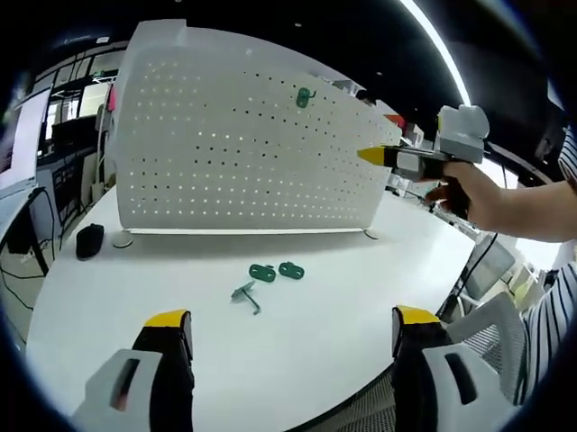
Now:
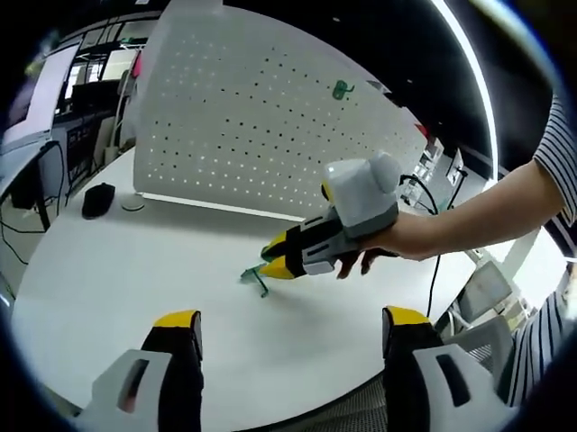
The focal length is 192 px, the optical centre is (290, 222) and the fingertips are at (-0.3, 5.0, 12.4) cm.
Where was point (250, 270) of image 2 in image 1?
[239, 290]
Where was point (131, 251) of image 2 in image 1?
[125, 286]
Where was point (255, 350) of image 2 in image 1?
[253, 364]
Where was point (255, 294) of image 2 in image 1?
[247, 312]
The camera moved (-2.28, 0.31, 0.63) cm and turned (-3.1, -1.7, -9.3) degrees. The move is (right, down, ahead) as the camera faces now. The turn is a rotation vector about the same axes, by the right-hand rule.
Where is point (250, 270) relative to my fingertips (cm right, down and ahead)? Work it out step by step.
Same point in image 1: (239, 290)
Lens distortion: too large to triangulate
Estimated depth ≈ 25.7 cm
Right of the camera ≈ -5.6 cm
Down from the camera ≈ 6.7 cm
From the fingertips = (right, down, depth) - fingertips = (-5.6, 6.7, 25.7) - (-0.3, 5.0, 12.4) = (-5.3, 1.7, 13.3) cm
Would the fingertips close on that exact spot? no
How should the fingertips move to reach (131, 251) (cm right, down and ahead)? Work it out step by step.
Same point in image 1: (125, 286)
Lens distortion: too large to triangulate
Estimated depth ≈ 19.8 cm
Right of the camera ≈ -22.4 cm
Down from the camera ≈ 4.1 cm
From the fingertips = (right, down, depth) - fingertips = (-22.4, 4.1, 19.8) - (-0.3, 5.0, 12.4) = (-22.1, -0.9, 7.4) cm
Would the fingertips close on that exact spot? no
